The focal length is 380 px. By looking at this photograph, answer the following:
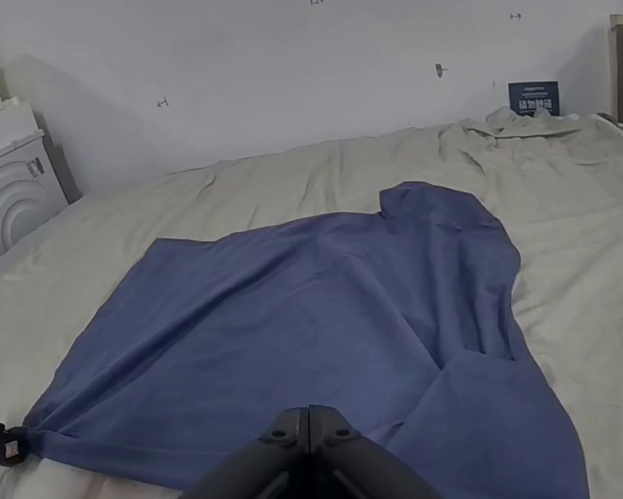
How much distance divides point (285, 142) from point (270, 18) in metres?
0.428

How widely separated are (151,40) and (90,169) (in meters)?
0.672

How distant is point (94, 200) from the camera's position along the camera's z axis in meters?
1.247

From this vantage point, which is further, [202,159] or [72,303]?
[202,159]

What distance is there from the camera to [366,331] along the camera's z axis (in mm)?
395

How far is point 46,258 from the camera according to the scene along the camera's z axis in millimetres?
843

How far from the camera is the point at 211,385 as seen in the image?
0.373m

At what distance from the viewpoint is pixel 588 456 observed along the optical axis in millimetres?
217

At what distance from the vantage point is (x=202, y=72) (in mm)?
1201

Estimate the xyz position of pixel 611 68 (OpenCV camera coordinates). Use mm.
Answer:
(959, -580, 865)

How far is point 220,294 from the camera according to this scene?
49.3 centimetres

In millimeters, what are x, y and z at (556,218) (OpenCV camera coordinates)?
(374, -49, 497)

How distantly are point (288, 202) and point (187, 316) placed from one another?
0.366 metres

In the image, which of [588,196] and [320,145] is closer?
[588,196]

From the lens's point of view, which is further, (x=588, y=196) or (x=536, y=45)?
(x=536, y=45)

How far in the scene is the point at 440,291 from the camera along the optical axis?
0.408 meters

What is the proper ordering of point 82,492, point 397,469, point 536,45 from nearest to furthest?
point 397,469
point 82,492
point 536,45

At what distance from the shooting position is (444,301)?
0.394 meters

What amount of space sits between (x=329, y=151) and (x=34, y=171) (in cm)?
122.8

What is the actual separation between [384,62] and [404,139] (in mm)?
289

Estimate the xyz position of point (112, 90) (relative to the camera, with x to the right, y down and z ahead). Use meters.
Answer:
(-0.792, -0.642, 1.289)

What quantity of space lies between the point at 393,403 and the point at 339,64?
42.39 inches

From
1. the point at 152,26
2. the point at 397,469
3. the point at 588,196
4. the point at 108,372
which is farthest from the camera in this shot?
the point at 152,26
